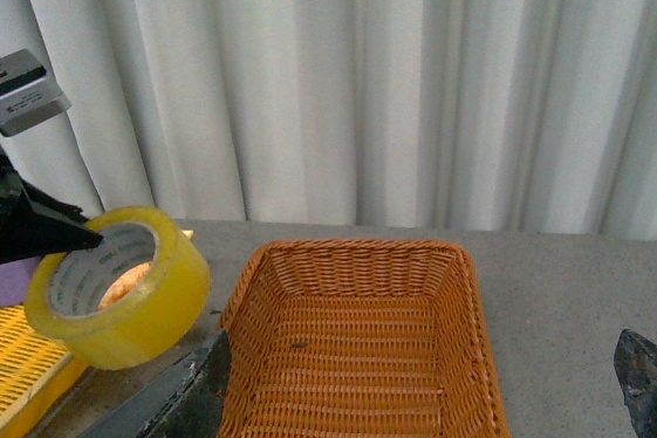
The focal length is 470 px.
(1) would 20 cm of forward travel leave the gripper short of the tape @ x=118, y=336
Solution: No
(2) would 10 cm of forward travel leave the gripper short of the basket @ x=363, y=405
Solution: Yes
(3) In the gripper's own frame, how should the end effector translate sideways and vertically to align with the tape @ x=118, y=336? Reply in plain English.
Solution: The in-plane displacement from the gripper axis to the tape @ x=118, y=336 amounts to 17.1 cm to the left and 13.2 cm down.
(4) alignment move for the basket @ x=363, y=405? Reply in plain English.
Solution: 1.9 cm to the left and 26.1 cm down to line up with the basket @ x=363, y=405.
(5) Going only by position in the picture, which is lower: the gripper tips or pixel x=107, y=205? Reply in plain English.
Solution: The gripper tips are lower in the picture.
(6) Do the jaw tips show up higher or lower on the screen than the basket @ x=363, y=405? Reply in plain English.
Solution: The jaw tips are higher in the image.
